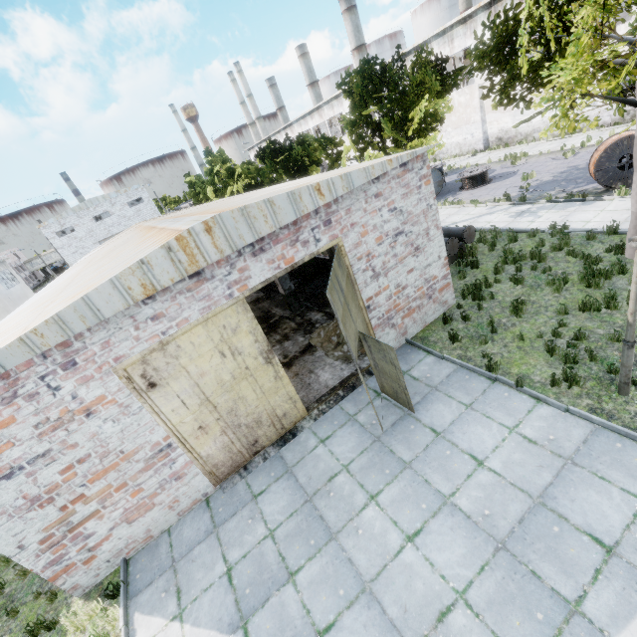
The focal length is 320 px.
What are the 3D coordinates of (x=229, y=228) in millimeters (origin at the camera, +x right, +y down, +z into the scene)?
(-1778, -1797, 6355)

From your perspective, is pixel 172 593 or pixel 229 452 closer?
pixel 172 593

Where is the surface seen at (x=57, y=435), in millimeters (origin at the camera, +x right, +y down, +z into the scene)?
(-4893, 2190, 5965)

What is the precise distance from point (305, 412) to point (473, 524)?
461 centimetres

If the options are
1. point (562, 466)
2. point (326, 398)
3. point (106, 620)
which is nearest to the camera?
point (562, 466)

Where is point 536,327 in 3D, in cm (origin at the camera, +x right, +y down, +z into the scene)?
(590, 26, 860)

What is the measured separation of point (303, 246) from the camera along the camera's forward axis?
24.7 ft

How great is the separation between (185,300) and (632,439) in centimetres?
863

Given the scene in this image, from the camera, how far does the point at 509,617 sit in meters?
4.36

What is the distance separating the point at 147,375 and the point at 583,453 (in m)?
8.35

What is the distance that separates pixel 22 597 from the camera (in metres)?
7.45

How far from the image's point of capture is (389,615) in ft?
15.8

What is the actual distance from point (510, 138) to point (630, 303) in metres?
27.7

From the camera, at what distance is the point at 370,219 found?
8.31 m

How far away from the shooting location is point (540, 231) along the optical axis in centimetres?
1275

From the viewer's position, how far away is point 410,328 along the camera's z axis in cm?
1012

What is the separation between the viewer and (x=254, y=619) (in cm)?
541

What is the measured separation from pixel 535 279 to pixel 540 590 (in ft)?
28.8

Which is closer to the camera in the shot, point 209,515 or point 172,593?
point 172,593

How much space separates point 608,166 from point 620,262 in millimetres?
7128

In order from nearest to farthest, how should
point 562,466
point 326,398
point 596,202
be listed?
point 562,466
point 326,398
point 596,202

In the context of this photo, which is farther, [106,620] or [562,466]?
[106,620]

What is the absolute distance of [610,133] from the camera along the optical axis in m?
19.3
